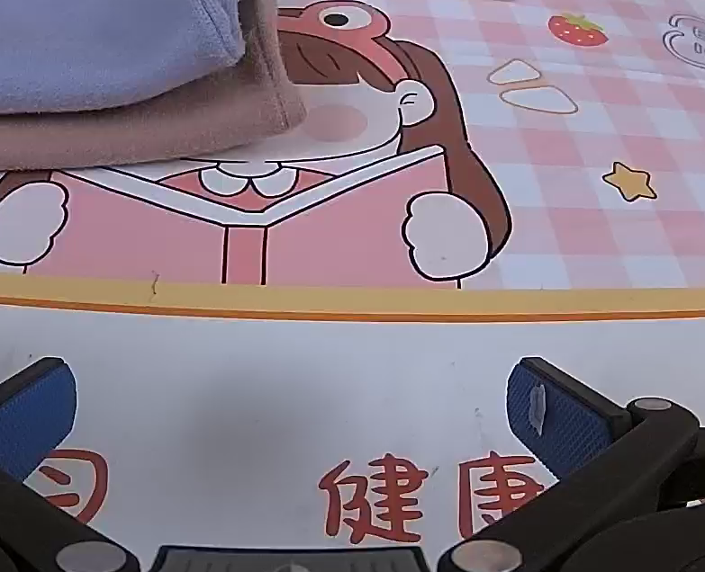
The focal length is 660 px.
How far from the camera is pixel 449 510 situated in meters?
0.18

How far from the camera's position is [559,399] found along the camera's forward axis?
4.46 inches

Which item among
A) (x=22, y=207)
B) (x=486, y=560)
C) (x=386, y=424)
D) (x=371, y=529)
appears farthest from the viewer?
(x=22, y=207)

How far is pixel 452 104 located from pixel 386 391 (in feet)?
0.52

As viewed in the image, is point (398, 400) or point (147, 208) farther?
point (147, 208)

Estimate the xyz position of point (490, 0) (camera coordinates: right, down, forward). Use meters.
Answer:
(0.089, -0.174, 0.384)

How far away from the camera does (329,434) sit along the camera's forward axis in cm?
19.4

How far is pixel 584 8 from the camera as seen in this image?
0.39 m

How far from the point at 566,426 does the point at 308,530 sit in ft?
0.29

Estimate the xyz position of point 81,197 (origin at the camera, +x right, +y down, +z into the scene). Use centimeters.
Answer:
(-10.6, -3.3, 24.7)

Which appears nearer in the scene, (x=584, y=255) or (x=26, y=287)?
(x=26, y=287)

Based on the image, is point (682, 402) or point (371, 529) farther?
point (682, 402)

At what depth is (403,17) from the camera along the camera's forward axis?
360mm

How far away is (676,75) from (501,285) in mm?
214

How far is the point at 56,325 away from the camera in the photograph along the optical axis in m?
0.21

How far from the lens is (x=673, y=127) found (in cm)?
31.3

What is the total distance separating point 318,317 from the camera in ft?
0.72

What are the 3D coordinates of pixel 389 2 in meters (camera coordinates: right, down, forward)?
(0.024, -0.165, 0.369)

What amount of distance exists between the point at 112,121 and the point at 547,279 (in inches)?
6.86

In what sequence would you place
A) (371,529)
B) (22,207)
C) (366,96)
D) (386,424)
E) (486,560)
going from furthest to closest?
(366,96) → (22,207) → (386,424) → (371,529) → (486,560)

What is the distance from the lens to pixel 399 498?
0.598 ft

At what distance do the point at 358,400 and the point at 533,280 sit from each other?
0.268 ft

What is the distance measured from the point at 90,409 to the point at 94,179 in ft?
0.35
